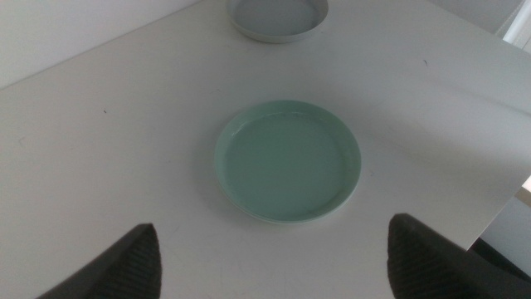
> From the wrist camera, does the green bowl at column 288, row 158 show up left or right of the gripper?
right
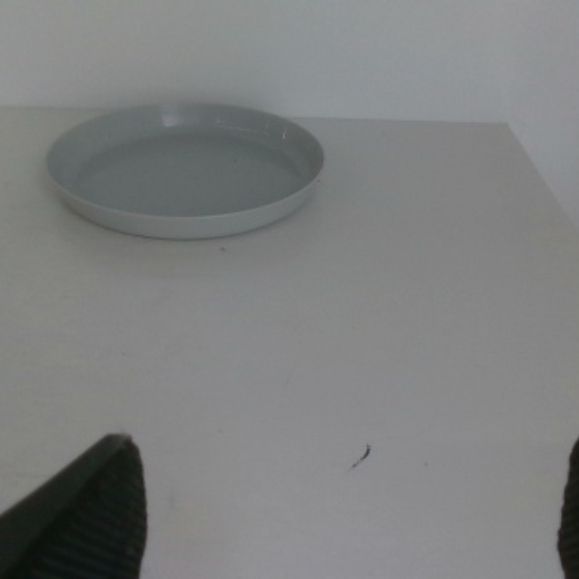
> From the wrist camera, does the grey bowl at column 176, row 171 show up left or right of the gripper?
left
